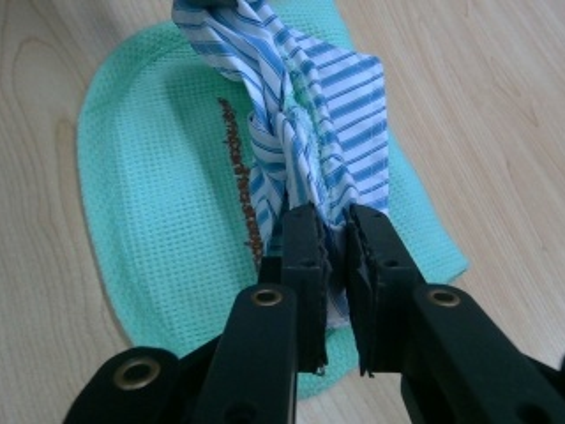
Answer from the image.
Could you estimate how far the blue-and-white striped fabric near (322, 98) is from the camera?
Approx. 0.127 meters.
Could you estimate how far the point at (459, 140) is from the camera?
Approx. 0.228 meters.
Could you estimate how far the point at (66, 228) is from the camera?
Approx. 0.144 meters.
Could you estimate how far the mint-green waffle-weave cloth near (163, 219) is from the camera?
Approx. 0.154 meters.
Could you estimate how far the point at (403, 89) is from the camera?
Approx. 0.230 meters.
Could you estimate how far the point at (172, 168) is from the camera?
Approx. 0.163 meters.
Depth comparison between the point at (530, 66) and the point at (136, 89): which is farther?
The point at (530, 66).
